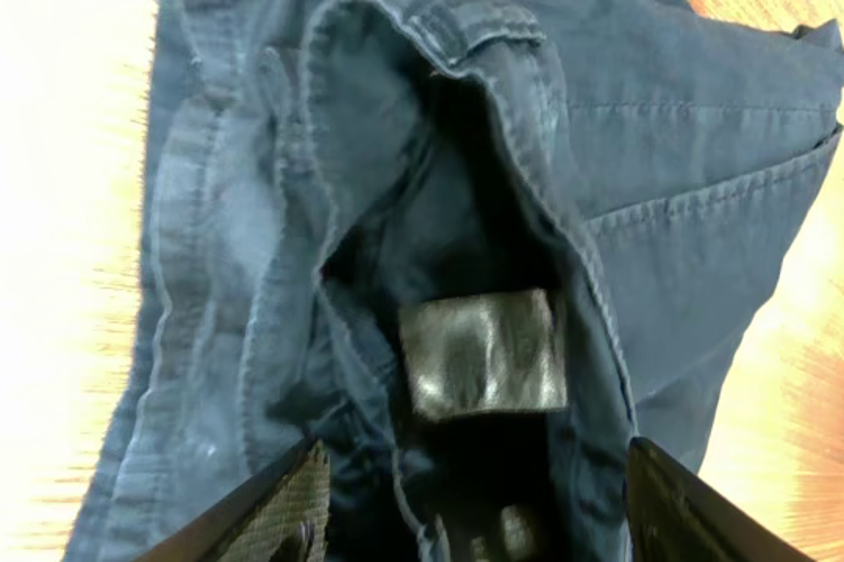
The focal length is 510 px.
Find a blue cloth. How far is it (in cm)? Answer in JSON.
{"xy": [414, 150], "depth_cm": 12.9}
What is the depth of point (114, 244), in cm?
14.6
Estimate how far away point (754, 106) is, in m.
0.173
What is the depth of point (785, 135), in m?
0.179
